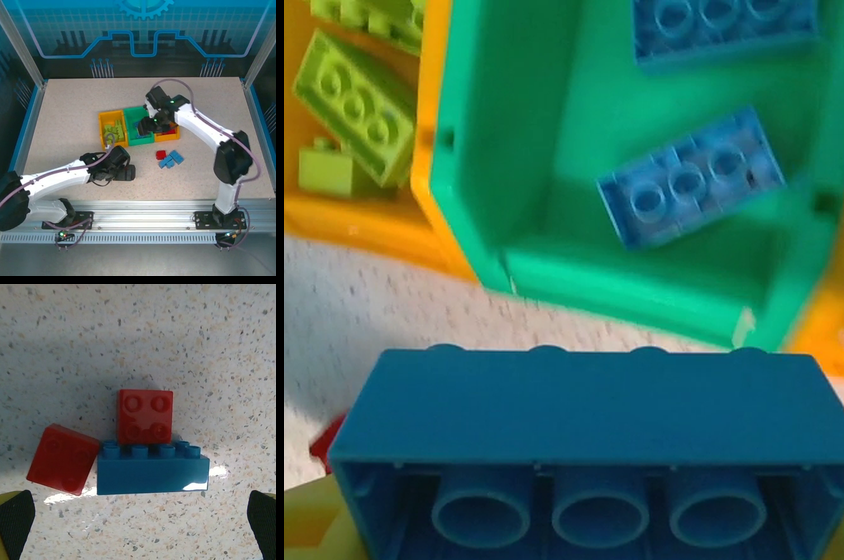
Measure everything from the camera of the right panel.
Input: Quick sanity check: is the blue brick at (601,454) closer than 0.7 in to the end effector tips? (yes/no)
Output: no
